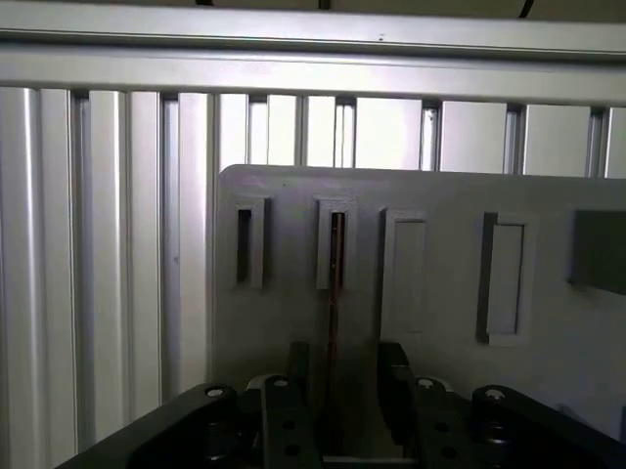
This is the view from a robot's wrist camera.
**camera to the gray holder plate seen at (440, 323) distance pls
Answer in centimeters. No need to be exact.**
Roughly 17cm.

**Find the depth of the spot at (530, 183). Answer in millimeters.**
Close to 170mm.

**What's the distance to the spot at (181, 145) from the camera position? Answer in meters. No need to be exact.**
Looks like 0.17m.

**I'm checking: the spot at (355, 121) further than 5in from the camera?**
yep

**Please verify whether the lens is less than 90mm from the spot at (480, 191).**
nope

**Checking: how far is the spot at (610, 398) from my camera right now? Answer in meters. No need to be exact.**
Somewhere near 0.18m.

